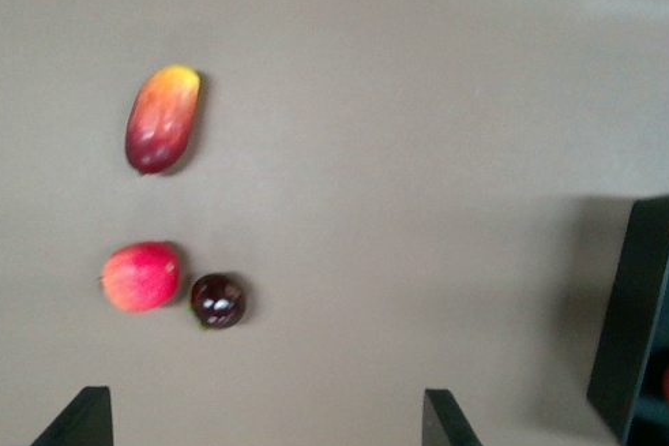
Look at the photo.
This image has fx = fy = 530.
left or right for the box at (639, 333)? right
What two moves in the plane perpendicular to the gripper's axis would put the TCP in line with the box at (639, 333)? 31.1 cm to the right, 6.8 cm down
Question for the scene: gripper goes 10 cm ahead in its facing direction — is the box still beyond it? yes
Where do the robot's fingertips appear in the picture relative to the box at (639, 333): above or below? below
